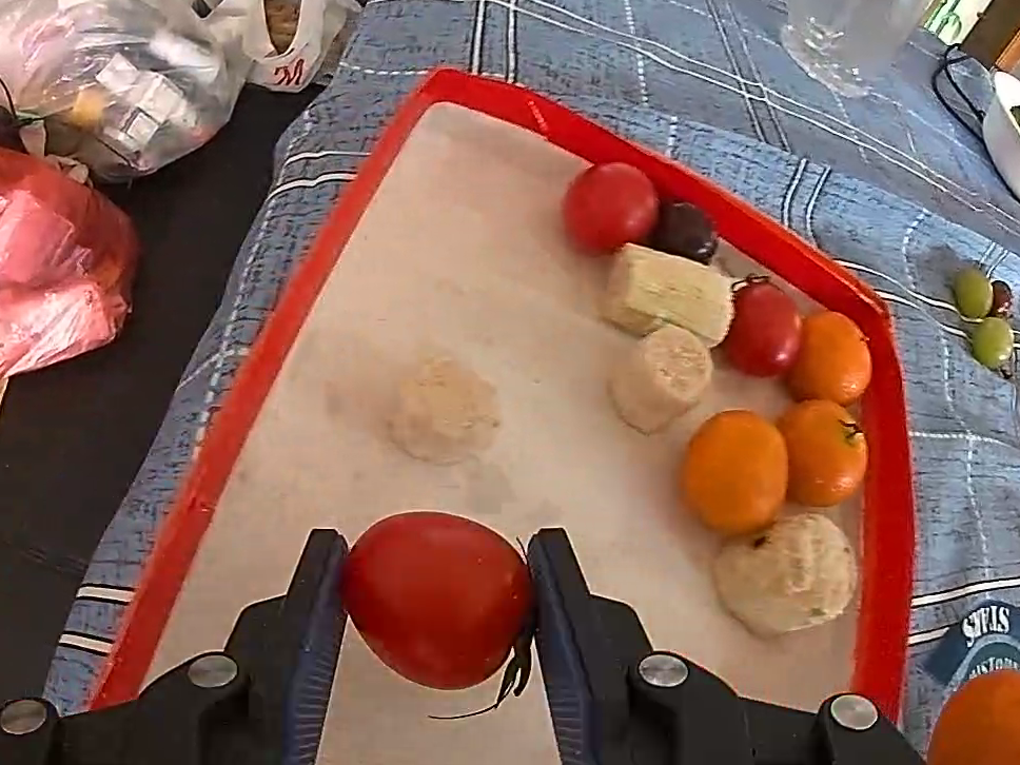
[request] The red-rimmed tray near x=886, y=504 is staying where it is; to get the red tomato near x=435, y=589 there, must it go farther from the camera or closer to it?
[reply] Farther.
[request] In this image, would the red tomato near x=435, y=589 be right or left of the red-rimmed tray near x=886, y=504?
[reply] Left.
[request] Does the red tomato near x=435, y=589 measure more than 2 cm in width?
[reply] Yes.
